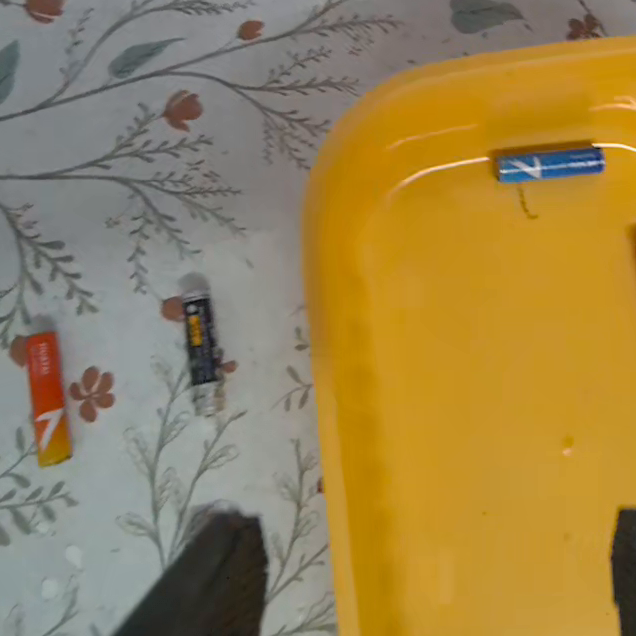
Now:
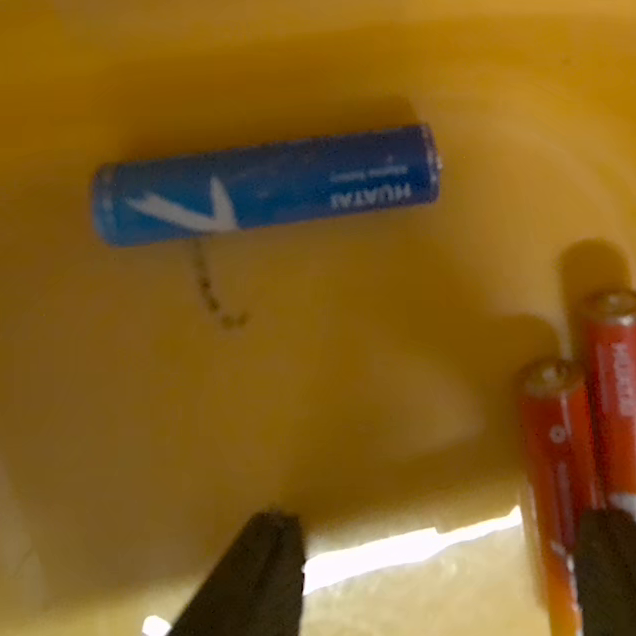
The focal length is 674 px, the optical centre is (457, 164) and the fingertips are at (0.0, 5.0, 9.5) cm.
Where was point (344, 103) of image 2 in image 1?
[571, 139]
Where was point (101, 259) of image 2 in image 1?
[490, 189]
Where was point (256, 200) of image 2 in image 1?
[547, 165]
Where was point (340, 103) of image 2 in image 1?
[569, 139]
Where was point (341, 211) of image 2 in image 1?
[574, 172]
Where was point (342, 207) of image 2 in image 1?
[574, 170]
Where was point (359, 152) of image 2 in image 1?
[578, 150]
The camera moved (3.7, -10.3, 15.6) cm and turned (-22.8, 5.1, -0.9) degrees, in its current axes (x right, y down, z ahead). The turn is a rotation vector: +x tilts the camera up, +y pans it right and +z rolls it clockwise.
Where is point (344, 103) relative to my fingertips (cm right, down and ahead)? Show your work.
In image 1: (571, 139)
Lens distortion: small
Corrected for the turn = (571, 139) rotated by (22.8, -5.1, 0.9) degrees = (520, -146)
Shift in y = -146 - 103 = -249 px
Pixels from centre = -146 - 164 = -310 px
Depth = (focal length * move down - pixels from centre * move ahead) / shift = (674 * (-10.3) - (-310) * 15.6) / (-249) = (-6942.2 - (-4836)) / (-249) = -2106.2 / (-249) = 8.5 cm
Right of the camera = (x - centre x) * depth / focal length = (344 - 457) * 8.5 / 674 = -1.4 cm
Down from the camera = (y - centre y) * depth / focal length = (103 - 164) * 8.5 / 674 = -0.8 cm
Offset = (right, down, depth) - fingertips = (-1.4, -0.8, 8.5) - (0.0, 5.0, 9.5) = (-1.4, -5.8, -1.0) cm
Between the fingers? no
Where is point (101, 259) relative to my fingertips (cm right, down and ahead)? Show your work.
In image 1: (490, 189)
Lens distortion: small
Corrected for the turn = (490, 189) rotated by (22.8, -5.1, 0.9) degrees = (431, -90)
Shift in y = -90 - 259 = -349 px
Pixels from centre = -90 - 164 = -254 px
Depth = (focal length * move down - pixels from centre * move ahead) / shift = (674 * (-10.3) - (-254) * 15.6) / (-349) = (-6942.2 - (-3962.4)) / (-349) = -2979.8 / (-349) = 8.5 cm
Right of the camera = (x - centre x) * depth / focal length = (101 - 457) * 8.5 / 674 = -4.5 cm
Down from the camera = (y - centre y) * depth / focal length = (259 - 164) * 8.5 / 674 = 1.2 cm
Offset = (right, down, depth) - fingertips = (-4.5, 1.2, 8.5) - (0.0, 5.0, 9.5) = (-4.5, -3.8, -1.0) cm
Between the fingers? no
